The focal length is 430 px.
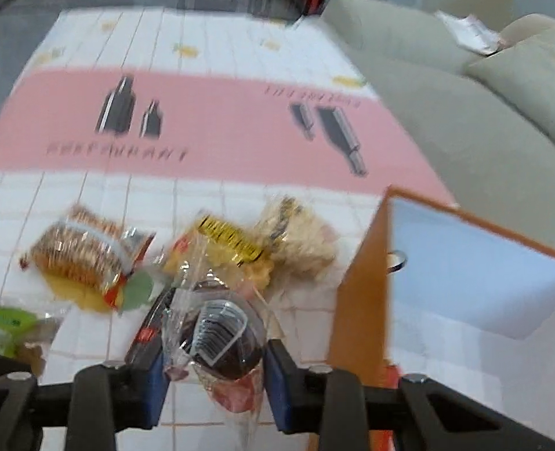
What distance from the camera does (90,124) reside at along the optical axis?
49.3cm

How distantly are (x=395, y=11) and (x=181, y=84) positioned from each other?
2.590 feet

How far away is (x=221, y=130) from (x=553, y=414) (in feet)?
1.599

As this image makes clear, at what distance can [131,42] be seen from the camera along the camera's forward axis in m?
0.733

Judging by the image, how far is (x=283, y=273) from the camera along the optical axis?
36.0 centimetres

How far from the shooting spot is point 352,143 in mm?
593

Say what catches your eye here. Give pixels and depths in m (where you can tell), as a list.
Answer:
- dark round snack (222, 339): 0.125 m
- orange box (359, 294)

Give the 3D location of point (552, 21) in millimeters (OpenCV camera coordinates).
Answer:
(872, -630, 1035)

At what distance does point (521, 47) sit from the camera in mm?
957

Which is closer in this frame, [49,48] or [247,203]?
[247,203]

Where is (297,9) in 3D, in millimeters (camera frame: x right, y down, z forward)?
(186, -1572, 2896)

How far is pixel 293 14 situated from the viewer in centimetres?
278.5

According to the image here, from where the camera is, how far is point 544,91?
2.773 ft

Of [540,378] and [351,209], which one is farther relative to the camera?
[351,209]

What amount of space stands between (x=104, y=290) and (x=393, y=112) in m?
0.589

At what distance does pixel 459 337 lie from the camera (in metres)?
0.372

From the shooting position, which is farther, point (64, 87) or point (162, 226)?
point (64, 87)

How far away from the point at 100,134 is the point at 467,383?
47.4 centimetres
